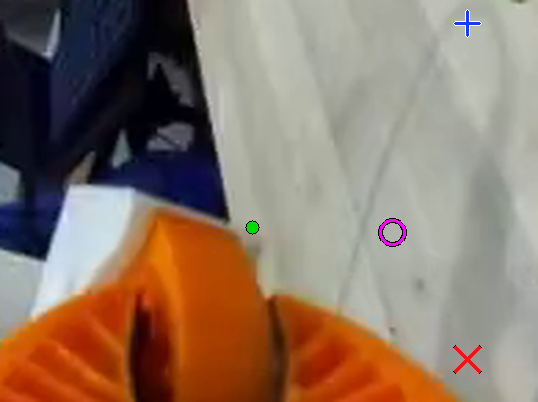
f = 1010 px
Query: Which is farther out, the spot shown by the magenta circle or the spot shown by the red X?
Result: spot shown by the magenta circle
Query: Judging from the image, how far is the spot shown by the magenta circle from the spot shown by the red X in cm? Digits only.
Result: 8.5
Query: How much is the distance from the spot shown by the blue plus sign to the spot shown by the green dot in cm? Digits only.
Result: 23.0
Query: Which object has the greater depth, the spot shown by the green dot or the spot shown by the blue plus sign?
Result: spot shown by the green dot
